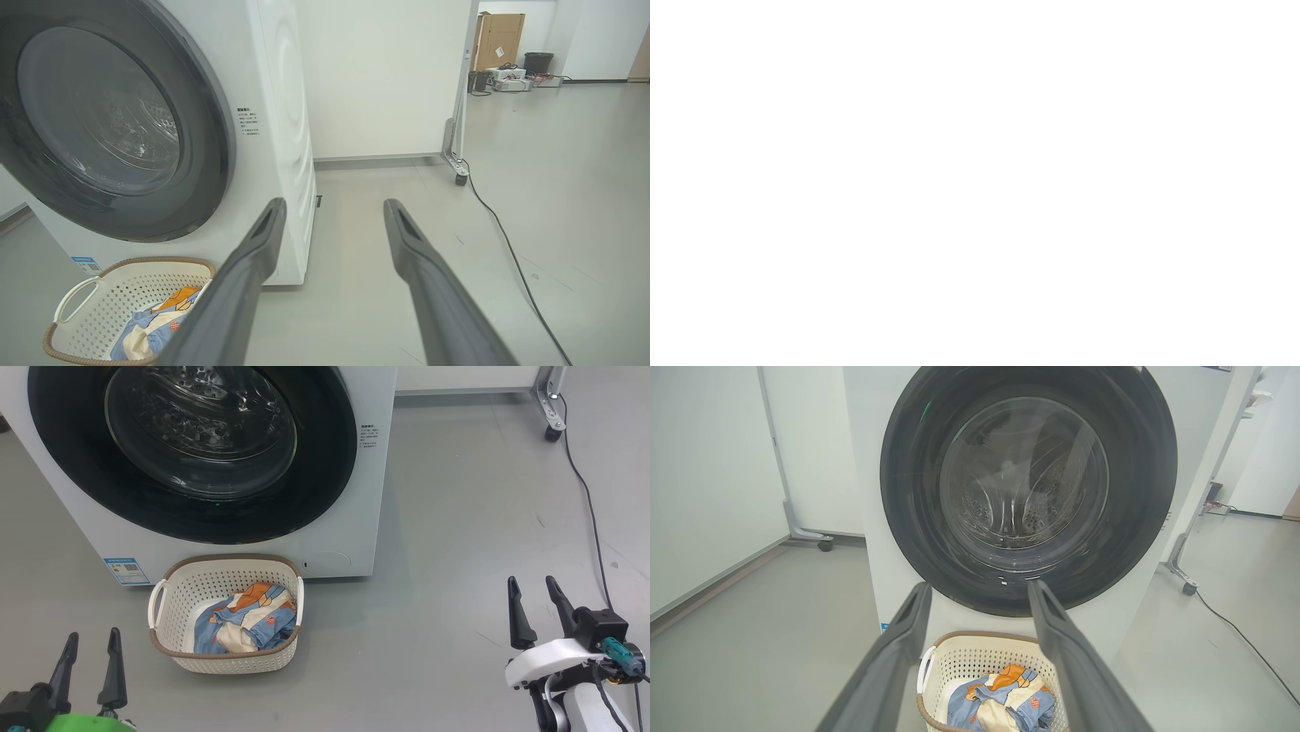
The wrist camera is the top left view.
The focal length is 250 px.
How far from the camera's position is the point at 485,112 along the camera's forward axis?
179.2cm

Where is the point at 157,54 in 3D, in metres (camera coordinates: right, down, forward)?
(-0.224, -0.197, 0.325)

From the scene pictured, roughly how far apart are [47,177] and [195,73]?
389 mm

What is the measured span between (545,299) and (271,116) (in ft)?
2.32

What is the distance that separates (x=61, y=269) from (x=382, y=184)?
1.16 meters

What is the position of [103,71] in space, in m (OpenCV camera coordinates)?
(-0.356, -0.210, 0.386)

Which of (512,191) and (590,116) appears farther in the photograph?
(590,116)

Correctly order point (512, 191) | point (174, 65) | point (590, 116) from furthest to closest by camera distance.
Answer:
point (590, 116)
point (512, 191)
point (174, 65)

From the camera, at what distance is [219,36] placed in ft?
1.09

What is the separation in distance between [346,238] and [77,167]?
65.6 centimetres

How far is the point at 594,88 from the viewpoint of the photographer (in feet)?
7.06

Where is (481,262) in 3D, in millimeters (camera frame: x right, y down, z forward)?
(419, 164, 658)

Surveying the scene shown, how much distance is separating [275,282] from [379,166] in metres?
0.79

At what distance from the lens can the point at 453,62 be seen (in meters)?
0.88

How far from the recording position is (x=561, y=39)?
84.60 inches

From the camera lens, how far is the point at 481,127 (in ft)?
5.00

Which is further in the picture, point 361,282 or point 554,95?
point 554,95

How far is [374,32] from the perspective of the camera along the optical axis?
84.0cm

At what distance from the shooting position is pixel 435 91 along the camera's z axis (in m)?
0.94

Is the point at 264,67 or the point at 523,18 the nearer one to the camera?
the point at 264,67

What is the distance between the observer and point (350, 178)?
1.11m

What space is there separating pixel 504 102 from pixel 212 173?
239.4cm

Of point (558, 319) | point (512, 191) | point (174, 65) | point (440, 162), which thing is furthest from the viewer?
point (440, 162)
